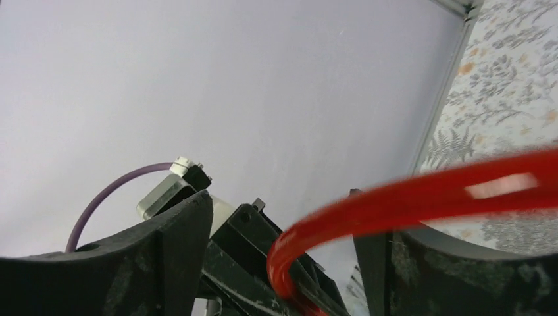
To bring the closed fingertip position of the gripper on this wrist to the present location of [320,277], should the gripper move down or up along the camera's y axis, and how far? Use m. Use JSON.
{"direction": "down", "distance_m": 0.079}

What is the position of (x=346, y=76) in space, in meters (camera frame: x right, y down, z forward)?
(0.159, -0.210, 0.699)

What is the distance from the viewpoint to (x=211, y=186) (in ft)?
2.18

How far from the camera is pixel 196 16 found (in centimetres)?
60.8

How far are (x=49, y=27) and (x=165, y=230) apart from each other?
68.8 cm

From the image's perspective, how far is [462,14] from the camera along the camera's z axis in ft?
2.42

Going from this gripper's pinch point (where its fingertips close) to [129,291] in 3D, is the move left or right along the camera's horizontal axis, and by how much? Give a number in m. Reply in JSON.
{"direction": "left", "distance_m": 0.037}

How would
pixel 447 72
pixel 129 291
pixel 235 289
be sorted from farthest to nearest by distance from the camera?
pixel 447 72 → pixel 235 289 → pixel 129 291

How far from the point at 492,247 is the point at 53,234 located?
2.782 feet

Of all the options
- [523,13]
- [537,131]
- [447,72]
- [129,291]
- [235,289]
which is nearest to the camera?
[129,291]

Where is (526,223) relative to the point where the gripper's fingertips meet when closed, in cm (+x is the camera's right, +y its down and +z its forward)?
(37.6, 7.7, 28.3)

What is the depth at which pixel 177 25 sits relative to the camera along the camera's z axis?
603mm

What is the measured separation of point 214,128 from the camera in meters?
0.65

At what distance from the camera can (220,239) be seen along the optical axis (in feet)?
0.72

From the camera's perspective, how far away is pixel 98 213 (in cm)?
61.2

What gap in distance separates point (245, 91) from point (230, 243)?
1.598 ft

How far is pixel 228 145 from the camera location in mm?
660

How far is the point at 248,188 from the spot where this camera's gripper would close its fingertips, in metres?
0.54

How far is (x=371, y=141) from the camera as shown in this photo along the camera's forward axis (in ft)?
2.42

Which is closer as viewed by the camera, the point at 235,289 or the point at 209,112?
the point at 235,289

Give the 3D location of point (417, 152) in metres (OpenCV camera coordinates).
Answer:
(0.350, -0.023, 0.730)

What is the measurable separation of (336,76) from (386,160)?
0.850 ft

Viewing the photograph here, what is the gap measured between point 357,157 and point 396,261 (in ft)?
2.20

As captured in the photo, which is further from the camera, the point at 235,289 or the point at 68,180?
the point at 68,180

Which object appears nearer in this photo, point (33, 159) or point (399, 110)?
point (33, 159)

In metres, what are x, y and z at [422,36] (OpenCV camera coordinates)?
(0.363, -0.322, 0.730)

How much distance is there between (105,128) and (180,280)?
2.007ft
